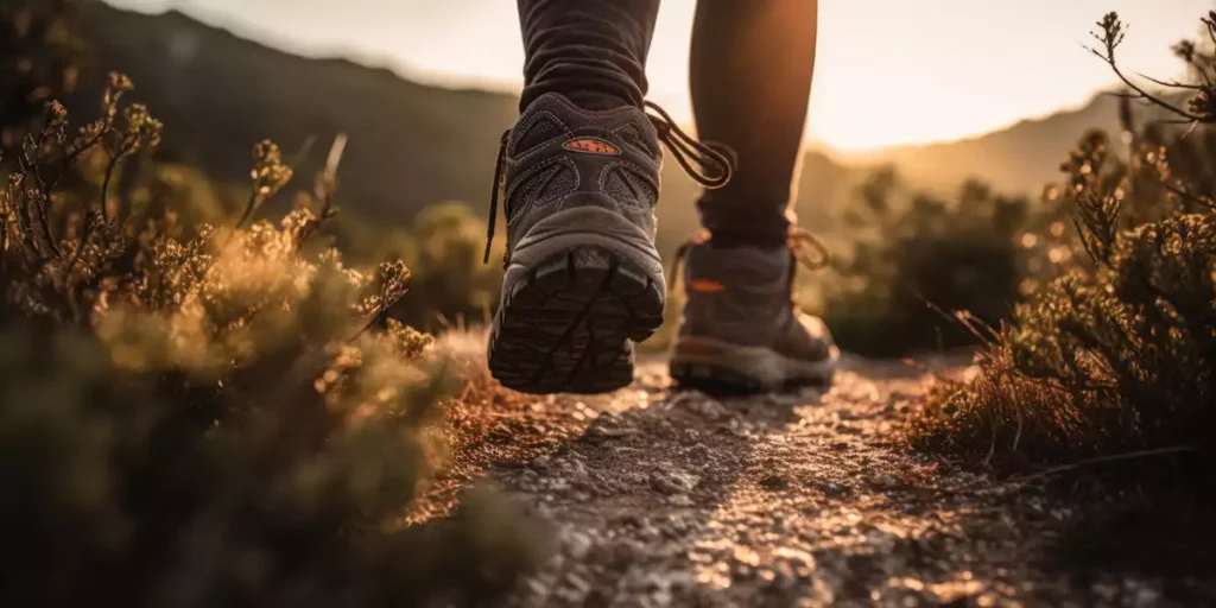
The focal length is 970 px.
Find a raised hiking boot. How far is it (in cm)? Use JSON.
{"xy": [581, 242], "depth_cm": 57.3}
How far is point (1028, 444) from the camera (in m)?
0.556
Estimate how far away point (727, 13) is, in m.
0.813
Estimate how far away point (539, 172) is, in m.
0.628
